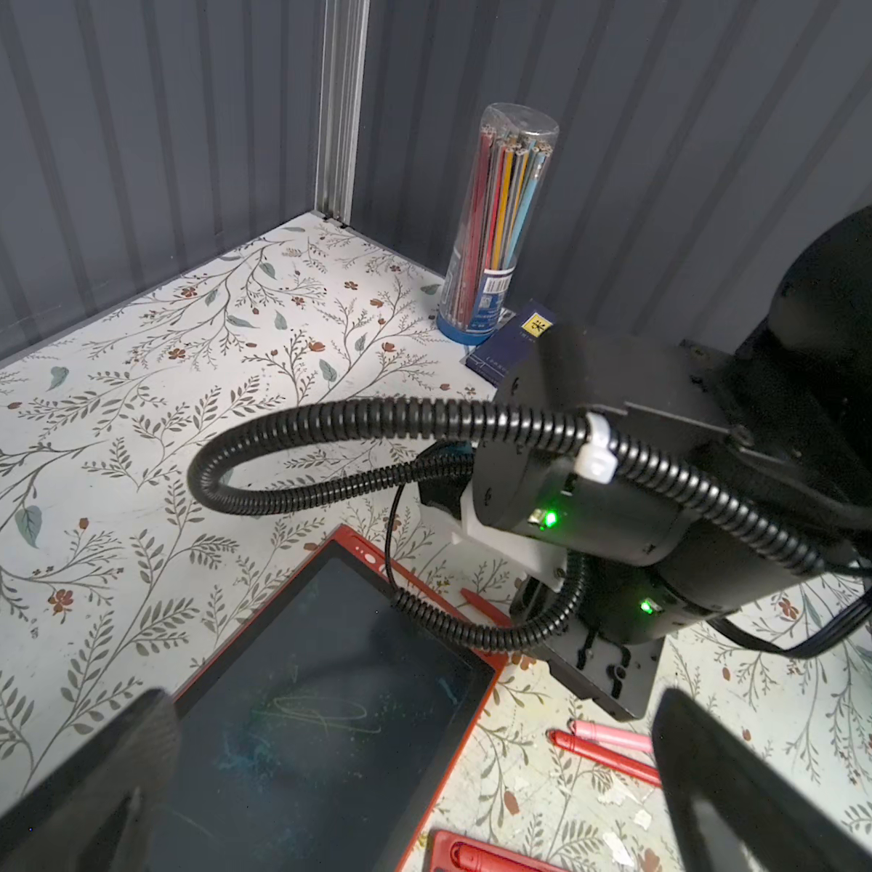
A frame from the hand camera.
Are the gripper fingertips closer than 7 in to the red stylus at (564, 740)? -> no
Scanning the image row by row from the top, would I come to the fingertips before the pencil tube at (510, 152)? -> No.
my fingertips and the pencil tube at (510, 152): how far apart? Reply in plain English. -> Straight-line range from the fingertips to the pencil tube at (510, 152): 42.6 cm.
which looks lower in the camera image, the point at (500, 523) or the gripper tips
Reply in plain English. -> The gripper tips are lower in the camera image.
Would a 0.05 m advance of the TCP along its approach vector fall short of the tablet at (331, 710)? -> yes
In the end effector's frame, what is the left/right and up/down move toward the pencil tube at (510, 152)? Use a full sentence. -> To center the pencil tube at (510, 152) on the tool axis, the gripper moves 8.4 cm right and 10.1 cm up.
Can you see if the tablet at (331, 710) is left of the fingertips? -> yes
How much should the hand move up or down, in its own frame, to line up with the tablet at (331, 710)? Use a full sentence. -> The up/down offset of the tablet at (331, 710) from the tool axis, in the end effector's frame, is 17.1 cm down.
